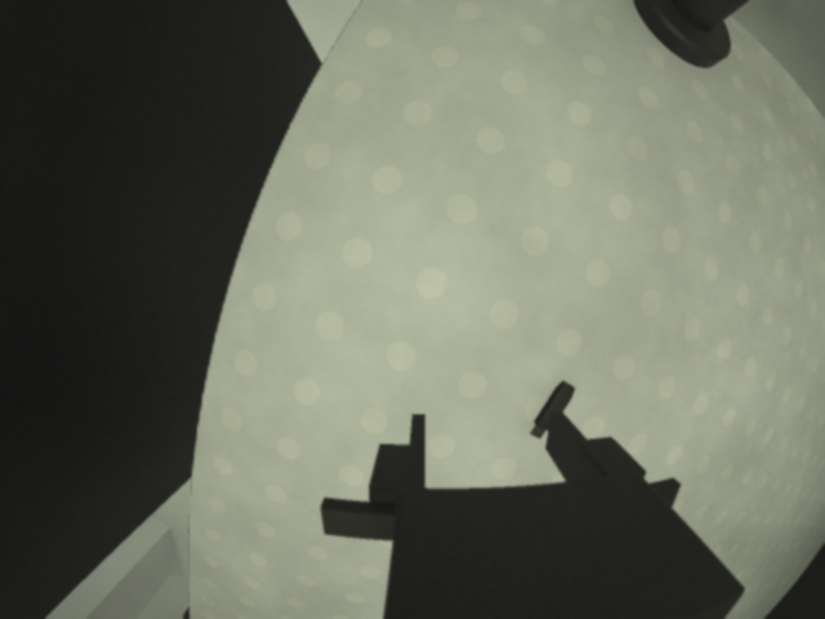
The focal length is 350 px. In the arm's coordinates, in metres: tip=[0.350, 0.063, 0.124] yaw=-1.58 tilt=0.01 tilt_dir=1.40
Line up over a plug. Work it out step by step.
Plug: at (552, 405)
Where the gripper would land: (477, 400)
Offset right in the image: about 0.044 m
Offset up in the image: about -0.001 m
Image right, in the arm's axes = (cos(yaw), sin(yaw)) = (cos(-1.58), sin(-1.58)) = (-0.009, -1.000)
Image up, in the arm's axes = (-sin(yaw), cos(yaw)) = (1.000, -0.009)
Move = offset right * image right + offset up * image up = 0.044 * (-0.009, -1.000) + (-0.001) * (1.000, -0.009) = (-0.001, -0.044) m
Target = tip + move = (0.350, 0.063) + (-0.001, -0.044) = (0.349, 0.019) m
Distance to move = sqrt((-0.001)^2 + (-0.044)^2) = 0.044 m
Lined up before the move (within 0.02 m)? 0.044 >= 0.02, so no
